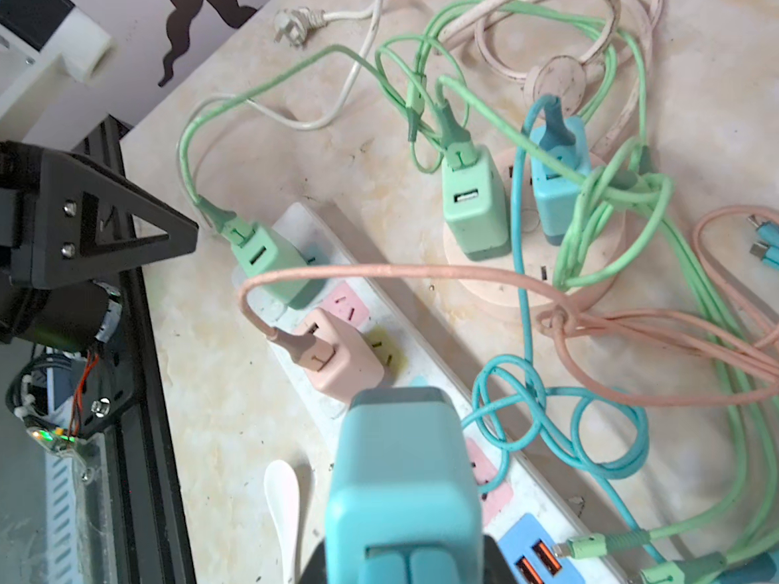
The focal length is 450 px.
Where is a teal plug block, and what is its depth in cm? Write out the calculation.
Location: (404, 510)
Opposite edges: (326, 552), (482, 546)
Apparent size = √((482 - 326)² + (552 - 546)²) = 156 px
Real size ≈ 2.6 cm
Depth = focal length × real size / apparent size = 450 × 2.6 / 156 = 7.5 cm
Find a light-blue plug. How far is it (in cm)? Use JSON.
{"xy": [559, 137], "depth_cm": 18.3}
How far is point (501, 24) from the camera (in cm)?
35.5
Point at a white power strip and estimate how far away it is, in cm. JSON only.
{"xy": [355, 300], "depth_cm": 28.1}
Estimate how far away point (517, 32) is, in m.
0.34
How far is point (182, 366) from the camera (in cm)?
36.9
